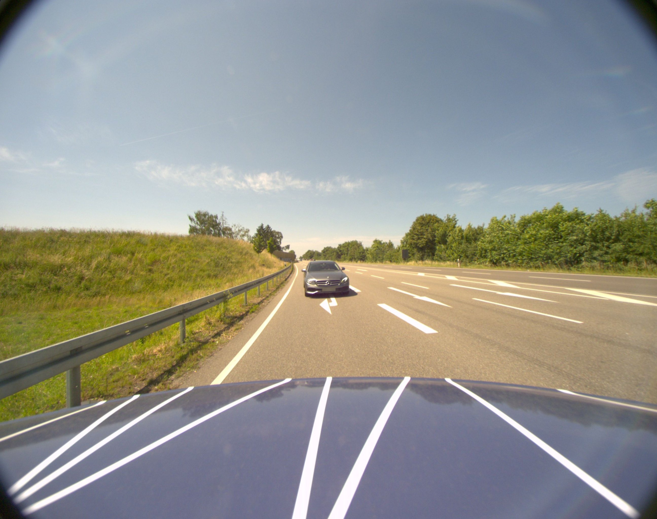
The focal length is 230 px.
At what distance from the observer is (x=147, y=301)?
19670mm

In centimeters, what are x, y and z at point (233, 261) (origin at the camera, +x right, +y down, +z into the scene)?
(-1364, -10, 3265)

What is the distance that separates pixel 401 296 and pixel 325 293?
3.33 meters

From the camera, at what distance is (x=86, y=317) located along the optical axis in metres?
14.9

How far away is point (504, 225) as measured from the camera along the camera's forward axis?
26.4m

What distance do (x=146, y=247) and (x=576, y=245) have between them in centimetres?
4170

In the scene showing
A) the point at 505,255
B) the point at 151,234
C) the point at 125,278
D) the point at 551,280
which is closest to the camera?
the point at 551,280

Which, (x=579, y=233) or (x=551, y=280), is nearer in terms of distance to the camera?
(x=551, y=280)

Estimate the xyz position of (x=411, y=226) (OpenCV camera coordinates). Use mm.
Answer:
(15327, -6619, 43194)

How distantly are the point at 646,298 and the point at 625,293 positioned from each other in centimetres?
109

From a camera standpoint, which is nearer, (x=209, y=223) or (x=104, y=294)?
(x=104, y=294)

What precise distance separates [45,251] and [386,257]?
2152 inches

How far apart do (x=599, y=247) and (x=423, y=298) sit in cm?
1826

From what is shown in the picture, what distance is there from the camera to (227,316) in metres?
6.43

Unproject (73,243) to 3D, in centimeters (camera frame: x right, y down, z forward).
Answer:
(-2566, -182, 2305)

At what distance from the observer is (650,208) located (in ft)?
54.2

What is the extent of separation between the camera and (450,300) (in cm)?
859

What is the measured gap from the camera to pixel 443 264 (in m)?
33.1

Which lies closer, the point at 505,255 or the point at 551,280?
the point at 551,280

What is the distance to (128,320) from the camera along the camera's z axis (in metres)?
14.1

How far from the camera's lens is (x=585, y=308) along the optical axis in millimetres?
6856

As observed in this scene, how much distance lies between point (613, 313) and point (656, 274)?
1433cm

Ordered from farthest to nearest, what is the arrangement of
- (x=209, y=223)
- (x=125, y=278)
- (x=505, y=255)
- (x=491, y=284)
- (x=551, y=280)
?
(x=209, y=223) → (x=505, y=255) → (x=125, y=278) → (x=551, y=280) → (x=491, y=284)
